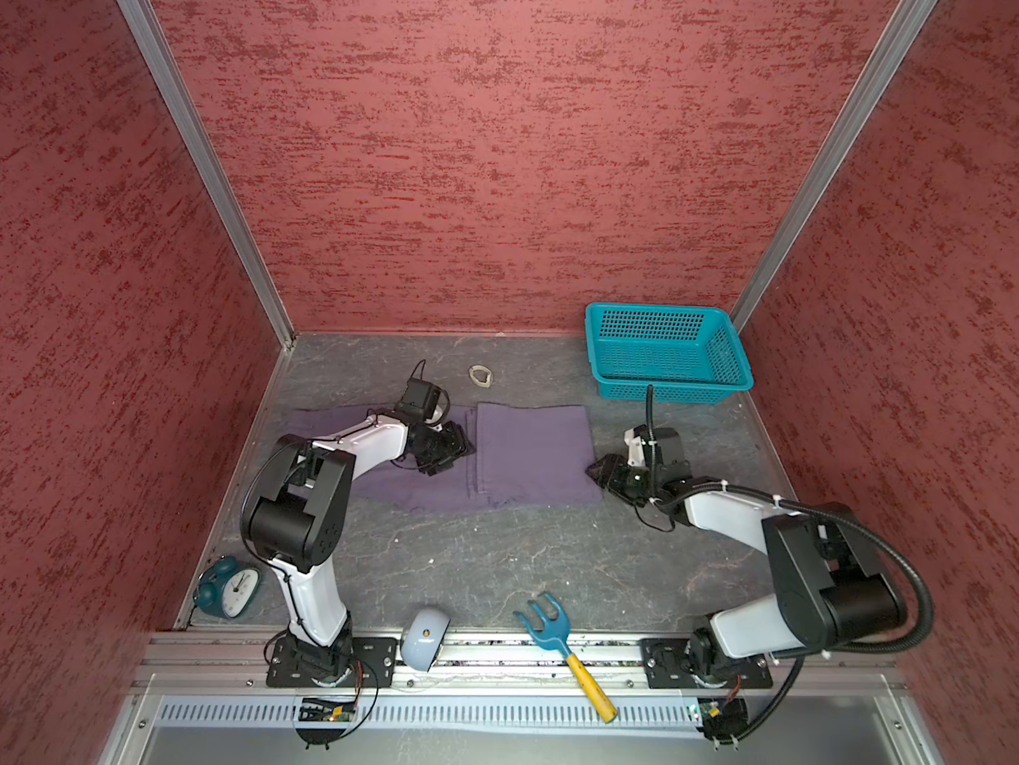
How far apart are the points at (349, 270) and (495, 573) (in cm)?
75.8
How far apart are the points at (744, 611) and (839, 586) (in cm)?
16.9
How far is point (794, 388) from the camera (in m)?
1.015
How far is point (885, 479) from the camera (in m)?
0.782
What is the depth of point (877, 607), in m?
0.444
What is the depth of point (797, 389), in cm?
101.0
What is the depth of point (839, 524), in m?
0.480
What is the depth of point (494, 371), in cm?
116.6
